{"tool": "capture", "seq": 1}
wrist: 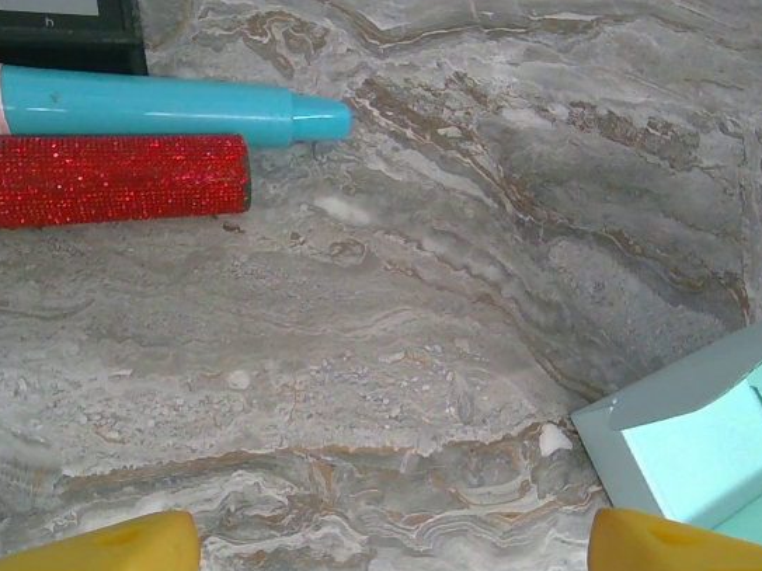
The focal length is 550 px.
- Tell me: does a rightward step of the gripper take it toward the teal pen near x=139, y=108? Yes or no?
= No
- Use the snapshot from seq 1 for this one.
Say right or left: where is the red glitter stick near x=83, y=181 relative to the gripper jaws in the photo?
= left
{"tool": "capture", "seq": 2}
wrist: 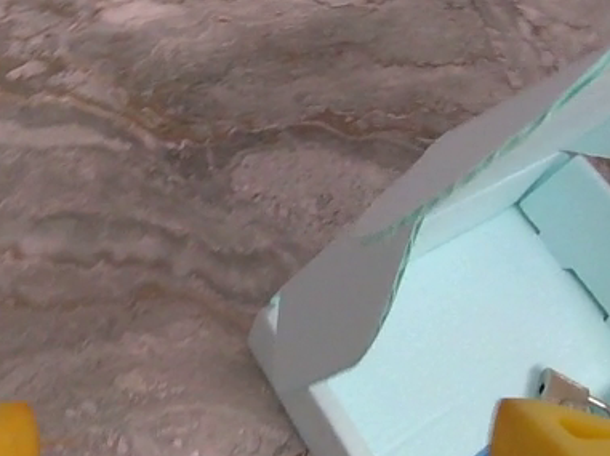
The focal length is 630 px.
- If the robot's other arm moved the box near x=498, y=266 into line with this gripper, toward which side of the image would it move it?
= left
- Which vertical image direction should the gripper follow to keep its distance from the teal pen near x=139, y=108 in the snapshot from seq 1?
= down
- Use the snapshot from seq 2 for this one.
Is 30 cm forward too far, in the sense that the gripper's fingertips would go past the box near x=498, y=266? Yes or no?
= Yes
